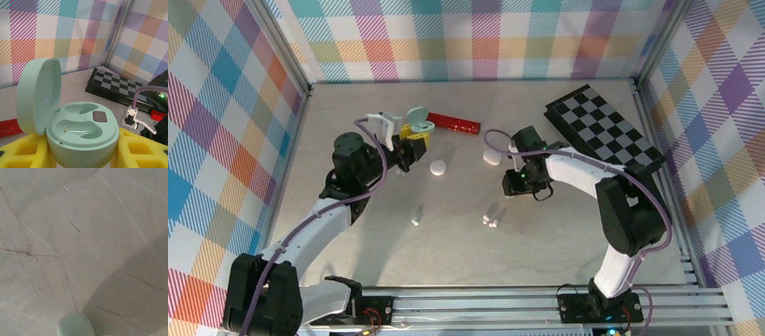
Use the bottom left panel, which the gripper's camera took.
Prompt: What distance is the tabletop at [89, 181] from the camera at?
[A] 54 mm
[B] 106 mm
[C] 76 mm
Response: [B] 106 mm

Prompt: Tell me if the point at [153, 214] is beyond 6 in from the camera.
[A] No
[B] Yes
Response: [A] No

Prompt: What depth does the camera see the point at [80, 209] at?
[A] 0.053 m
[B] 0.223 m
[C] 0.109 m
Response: [C] 0.109 m

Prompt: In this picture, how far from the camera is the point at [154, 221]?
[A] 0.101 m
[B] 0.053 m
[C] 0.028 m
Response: [A] 0.101 m

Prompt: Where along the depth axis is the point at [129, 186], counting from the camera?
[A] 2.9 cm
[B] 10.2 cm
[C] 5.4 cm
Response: [B] 10.2 cm

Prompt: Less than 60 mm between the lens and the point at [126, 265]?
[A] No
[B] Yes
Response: [A] No

